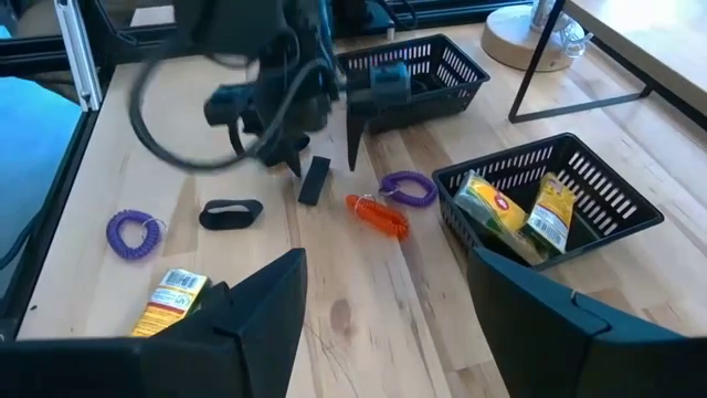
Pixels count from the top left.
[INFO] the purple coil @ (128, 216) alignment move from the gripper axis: left: 23.3 centimetres, then down: 8.0 centimetres
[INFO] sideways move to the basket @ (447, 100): right: 8.9 centimetres
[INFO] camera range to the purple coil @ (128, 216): 34.1 centimetres
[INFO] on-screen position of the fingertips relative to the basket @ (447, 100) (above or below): below
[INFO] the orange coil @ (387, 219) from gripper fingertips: 23.3 centimetres
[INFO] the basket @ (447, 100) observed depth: 41.3 centimetres
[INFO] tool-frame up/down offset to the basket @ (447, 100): up: 1.7 centimetres
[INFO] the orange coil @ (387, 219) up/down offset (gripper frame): down: 8.3 centimetres
